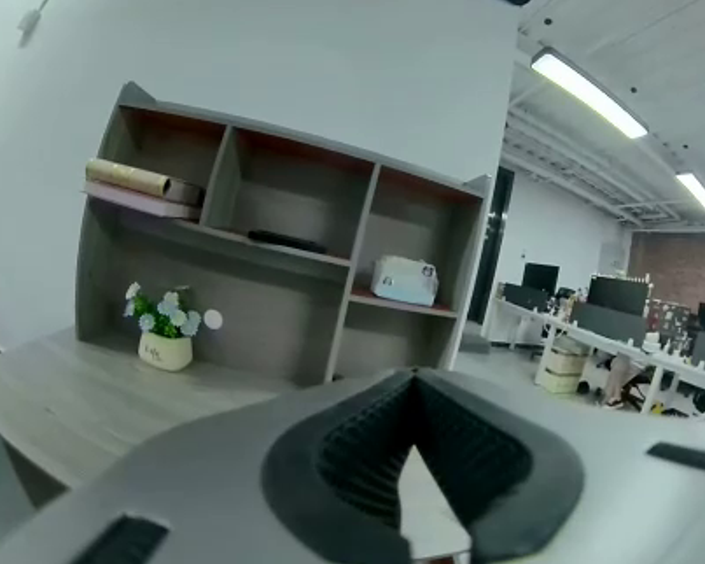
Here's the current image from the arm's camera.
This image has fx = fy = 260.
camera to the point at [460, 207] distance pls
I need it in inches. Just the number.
22.7
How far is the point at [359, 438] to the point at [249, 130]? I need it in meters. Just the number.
0.539
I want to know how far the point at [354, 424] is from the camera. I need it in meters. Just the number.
0.079
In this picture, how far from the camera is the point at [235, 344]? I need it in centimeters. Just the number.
63.8
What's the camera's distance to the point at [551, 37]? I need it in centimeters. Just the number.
102.0
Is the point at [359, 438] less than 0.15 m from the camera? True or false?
True
